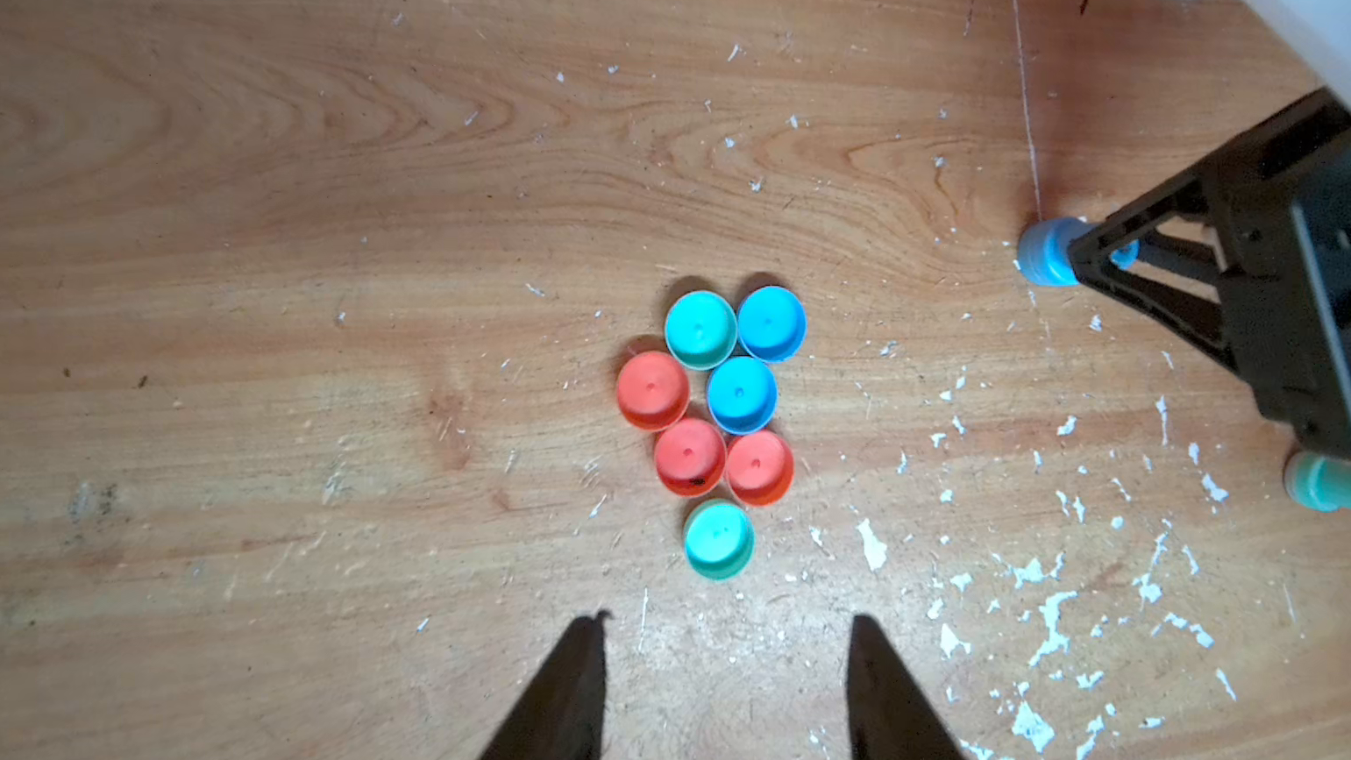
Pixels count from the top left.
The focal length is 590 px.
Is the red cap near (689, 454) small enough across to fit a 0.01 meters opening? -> No.
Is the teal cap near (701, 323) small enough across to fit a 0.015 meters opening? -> No.
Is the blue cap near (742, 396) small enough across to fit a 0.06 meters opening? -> Yes.
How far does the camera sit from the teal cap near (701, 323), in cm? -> 22
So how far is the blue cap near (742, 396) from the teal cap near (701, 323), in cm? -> 3
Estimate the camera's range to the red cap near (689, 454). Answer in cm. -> 22
